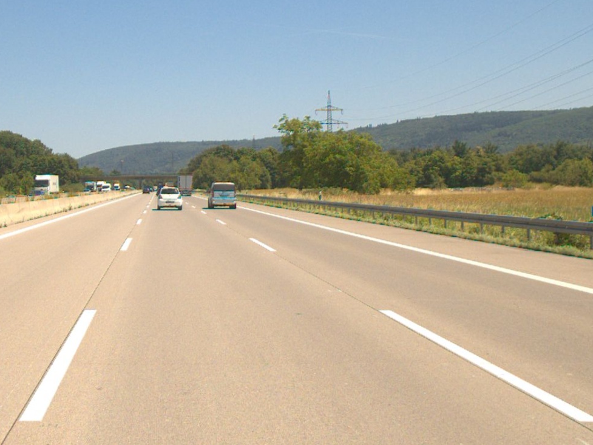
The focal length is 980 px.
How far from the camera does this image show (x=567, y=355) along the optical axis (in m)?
9.39

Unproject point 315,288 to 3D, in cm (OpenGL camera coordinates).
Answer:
(29, -96, -1529)

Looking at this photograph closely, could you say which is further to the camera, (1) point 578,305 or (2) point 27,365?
(1) point 578,305

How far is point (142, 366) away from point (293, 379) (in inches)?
52.6

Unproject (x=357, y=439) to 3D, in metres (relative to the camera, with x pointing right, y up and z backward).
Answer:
(0.36, -1.27, -6.16)

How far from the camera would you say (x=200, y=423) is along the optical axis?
6.44 metres

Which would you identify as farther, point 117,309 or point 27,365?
point 117,309

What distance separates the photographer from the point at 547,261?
21030mm

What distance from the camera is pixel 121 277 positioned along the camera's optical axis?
16.7 metres

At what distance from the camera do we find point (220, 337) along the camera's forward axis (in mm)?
10172

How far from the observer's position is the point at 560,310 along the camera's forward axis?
1286cm

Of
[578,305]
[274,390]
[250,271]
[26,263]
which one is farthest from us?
[26,263]

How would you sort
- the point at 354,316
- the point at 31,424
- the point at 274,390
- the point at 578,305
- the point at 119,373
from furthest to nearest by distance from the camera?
1. the point at 578,305
2. the point at 354,316
3. the point at 119,373
4. the point at 274,390
5. the point at 31,424

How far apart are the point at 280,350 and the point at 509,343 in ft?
7.86

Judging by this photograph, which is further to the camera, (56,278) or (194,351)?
(56,278)

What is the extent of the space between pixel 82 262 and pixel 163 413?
44.2ft

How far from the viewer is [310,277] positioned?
56.2ft

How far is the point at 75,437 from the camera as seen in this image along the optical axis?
603 centimetres

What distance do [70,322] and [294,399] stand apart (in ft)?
15.3

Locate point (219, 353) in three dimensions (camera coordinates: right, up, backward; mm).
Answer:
(-723, -1167, -9210)

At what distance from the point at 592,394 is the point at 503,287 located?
8.16 meters

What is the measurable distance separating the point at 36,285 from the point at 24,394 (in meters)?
8.26

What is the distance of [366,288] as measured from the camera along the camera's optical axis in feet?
50.3
